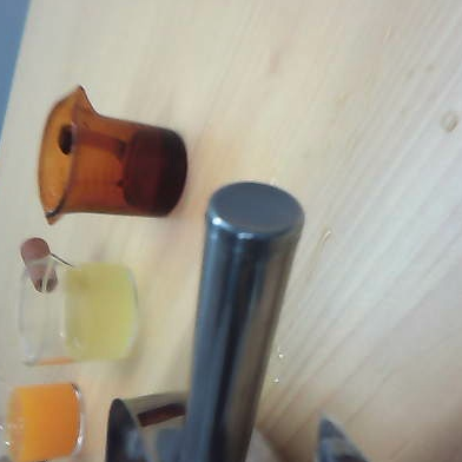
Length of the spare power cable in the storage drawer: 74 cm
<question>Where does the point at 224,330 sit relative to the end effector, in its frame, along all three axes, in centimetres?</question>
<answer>Right: 1.3 centimeters, up: 0.7 centimeters, forward: 1.8 centimeters</answer>
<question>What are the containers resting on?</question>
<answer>a light wooden surface</answer>
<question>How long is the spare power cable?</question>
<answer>74 cm</answer>
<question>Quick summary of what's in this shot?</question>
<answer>A light wooden surface with an amber beaker, a clear container of yellow liquid, another of orange liquid, and a shiny metal cylinder up close.</answer>
